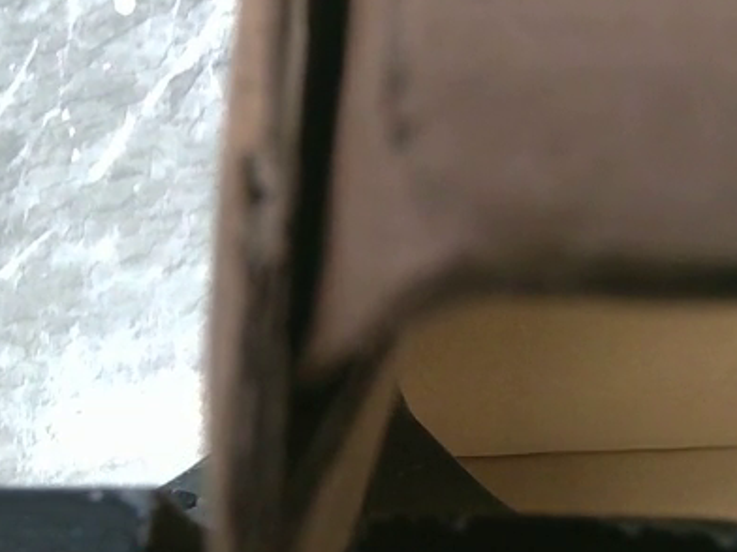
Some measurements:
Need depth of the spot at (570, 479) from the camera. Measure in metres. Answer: 0.196 m
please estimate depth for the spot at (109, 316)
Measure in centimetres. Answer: 23.9 cm
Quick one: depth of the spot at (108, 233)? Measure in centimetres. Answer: 24.5 cm
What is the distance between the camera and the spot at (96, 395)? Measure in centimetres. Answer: 23.3 cm
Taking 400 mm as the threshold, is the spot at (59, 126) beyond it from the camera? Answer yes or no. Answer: no
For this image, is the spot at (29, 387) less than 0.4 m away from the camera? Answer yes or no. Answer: yes
